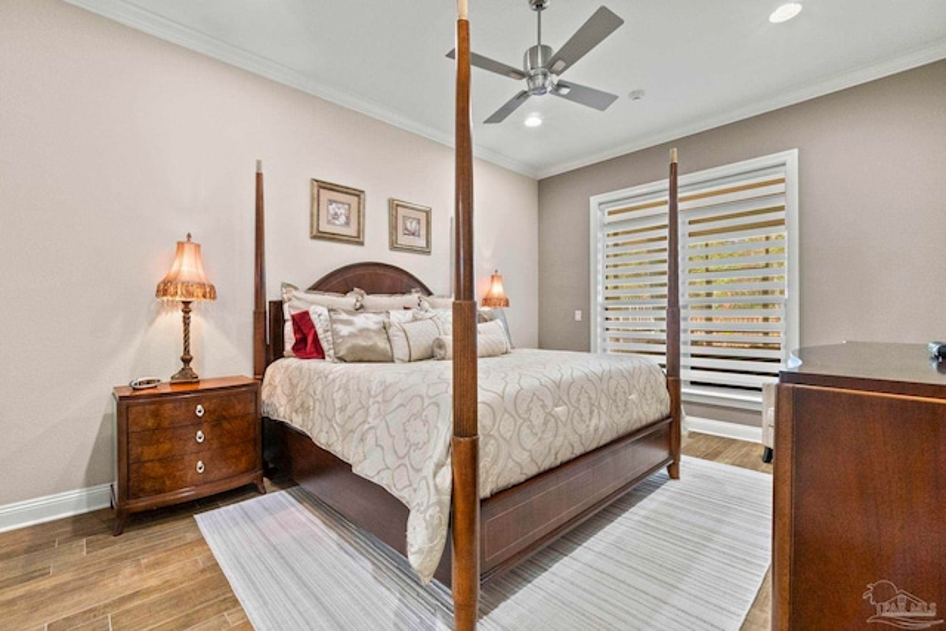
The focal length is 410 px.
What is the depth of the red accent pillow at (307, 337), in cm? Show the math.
Opposite edges: (295, 312), (311, 359)
Actual size ~ 34.1 cm
Size in the image = sqrt((311 - 295)**2 + (359 - 312)**2) = 50 px
Distance = focal length * actual size / size in the image = 410 * 34.1 / 50 = 279.6 cm
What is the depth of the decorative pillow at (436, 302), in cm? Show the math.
Opposite edges: (418, 302), (453, 302)
Actual size ~ 30.9 cm
Size in the image = 453 - 418 = 35 px
Distance = focal length * actual size / size in the image = 410 * 30.9 / 35 = 362.0 cm
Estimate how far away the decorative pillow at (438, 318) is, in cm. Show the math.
Opposite edges: (415, 317), (452, 317)
Actual size ~ 27.7 cm
Size in the image = 452 - 415 = 37 px
Distance = focal length * actual size / size in the image = 410 * 27.7 / 37 = 306.9 cm
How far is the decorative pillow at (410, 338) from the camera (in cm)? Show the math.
Opposite edges: (388, 336), (440, 336)
Actual size ~ 34.7 cm
Size in the image = 440 - 388 = 52 px
Distance = focal length * actual size / size in the image = 410 * 34.7 / 52 = 273.6 cm
